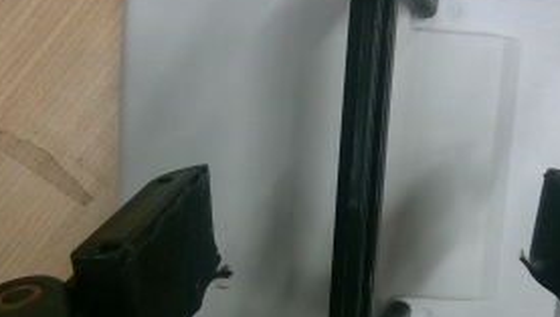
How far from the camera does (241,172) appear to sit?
151 millimetres

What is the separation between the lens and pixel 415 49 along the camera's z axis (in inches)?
5.55

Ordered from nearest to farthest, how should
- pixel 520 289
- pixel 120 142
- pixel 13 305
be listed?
pixel 13 305 → pixel 520 289 → pixel 120 142

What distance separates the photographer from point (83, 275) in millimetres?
69

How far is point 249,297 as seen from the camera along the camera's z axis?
15.3 centimetres

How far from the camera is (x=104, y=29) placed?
0.536 ft

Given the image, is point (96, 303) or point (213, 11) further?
point (213, 11)

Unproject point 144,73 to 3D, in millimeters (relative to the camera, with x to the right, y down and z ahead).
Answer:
(-44, -28, 153)

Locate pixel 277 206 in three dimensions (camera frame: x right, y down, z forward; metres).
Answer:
(0.000, 0.017, 0.150)

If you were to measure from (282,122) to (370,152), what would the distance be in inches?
2.38

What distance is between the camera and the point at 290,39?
147 millimetres

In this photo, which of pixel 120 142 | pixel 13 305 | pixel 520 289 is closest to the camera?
pixel 13 305

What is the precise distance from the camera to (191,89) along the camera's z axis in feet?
0.498

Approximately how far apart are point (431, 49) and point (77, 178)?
132 millimetres

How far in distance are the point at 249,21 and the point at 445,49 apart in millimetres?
65

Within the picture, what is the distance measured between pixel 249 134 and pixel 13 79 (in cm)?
8.8

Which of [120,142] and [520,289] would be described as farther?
[120,142]

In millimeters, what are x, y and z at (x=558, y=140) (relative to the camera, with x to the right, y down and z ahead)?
(94, -6, 138)

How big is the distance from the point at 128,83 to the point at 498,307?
0.479 feet

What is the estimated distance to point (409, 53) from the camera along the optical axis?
14.1 cm

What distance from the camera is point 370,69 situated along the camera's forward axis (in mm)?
90

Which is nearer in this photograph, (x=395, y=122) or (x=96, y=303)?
(x=96, y=303)
